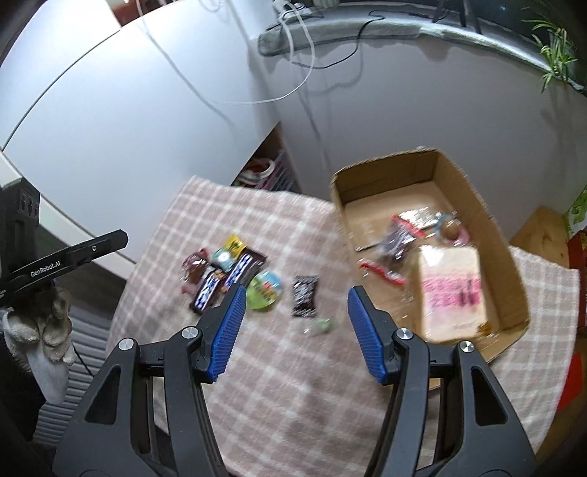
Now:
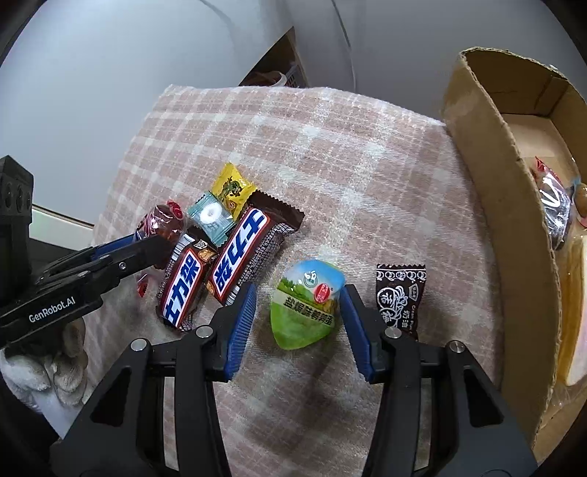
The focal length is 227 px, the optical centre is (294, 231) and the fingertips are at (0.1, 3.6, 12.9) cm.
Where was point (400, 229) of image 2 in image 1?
[308, 261]
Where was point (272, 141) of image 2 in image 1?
[254, 224]
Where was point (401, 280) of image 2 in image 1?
[305, 282]
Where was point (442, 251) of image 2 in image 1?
[328, 270]
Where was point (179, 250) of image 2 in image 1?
[206, 273]
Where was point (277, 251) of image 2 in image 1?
[255, 272]
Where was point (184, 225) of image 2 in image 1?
[209, 262]
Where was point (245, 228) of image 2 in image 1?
[241, 263]
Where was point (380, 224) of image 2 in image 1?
[299, 259]
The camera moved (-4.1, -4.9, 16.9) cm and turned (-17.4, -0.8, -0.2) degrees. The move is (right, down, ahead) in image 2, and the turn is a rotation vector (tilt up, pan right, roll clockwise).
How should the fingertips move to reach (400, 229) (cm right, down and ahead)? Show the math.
In image 1: (308, 261)
Lens distortion: too large to triangulate
Depth ≈ 12.3 cm
Right of the camera ≈ 6.2 cm
Down from the camera ≈ -0.1 cm
Offset = (right, down, depth) − fingertips = (6.2, -0.1, 12.3) − (0.1, 3.6, 12.9) = (6.1, -3.7, -0.6) cm
Between the fingers? no
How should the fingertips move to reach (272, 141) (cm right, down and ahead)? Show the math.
In image 1: (254, 224)
Lens distortion: small
Corrected for the turn = (254, 224) rotated by (17.4, 0.8, 0.2) degrees = (255, 152)
Parallax in x = 255 − 272 = -17 px
Pixels from centre = 255 − 294 = -39 px
Depth = (focal length × move right − pixels from centre × move ahead) / parallax = (227 × (-4.1) − (-39) × 16.9) / (-17) = (-930.7 − (-659.1)) / (-17) = -271.6 / (-17) = 16.0 cm
Right of the camera ≈ -1.7 cm
Down from the camera ≈ -6.8 cm
Offset = (right, down, depth) − fingertips = (-1.7, -6.8, 16.0) − (0.1, 3.6, 12.9) = (-1.8, -10.4, 3.1) cm
Between the fingers? no
